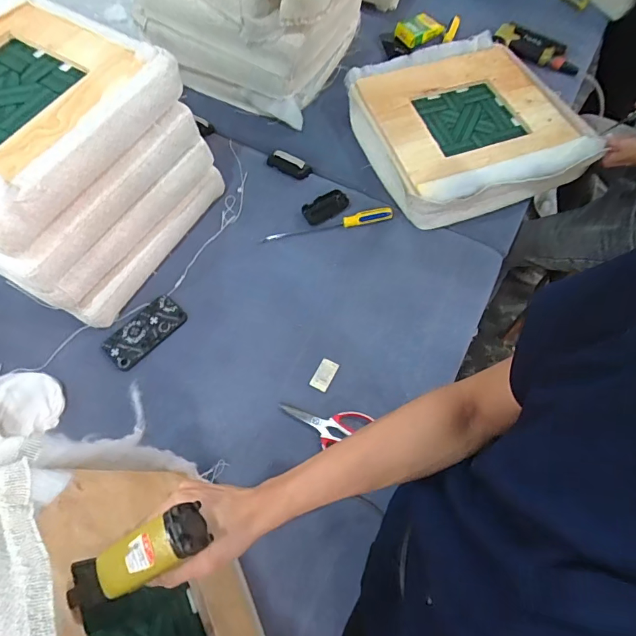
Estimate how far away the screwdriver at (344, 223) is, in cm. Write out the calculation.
Edges: (261, 240), (393, 211)
True size across the line of sight ≈ 30.3 cm
Size in the image = sqrt((393 - 261)^2 + (240 - 211)^2) = 135 px
Focal length ≈ 420 px
Depth = focal length * true size / size in the image = 420 * 30.3 / 135 = 94.3 cm
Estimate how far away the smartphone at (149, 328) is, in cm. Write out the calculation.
Edges: (111, 361), (178, 304)
True size across the line of sight ≈ 17.8 cm
Size in the image = sqrt((178 - 111)^2 + (361 - 304)^2) = 88 px
Depth = focal length * true size / size in the image = 420 * 17.8 / 88 = 85.0 cm
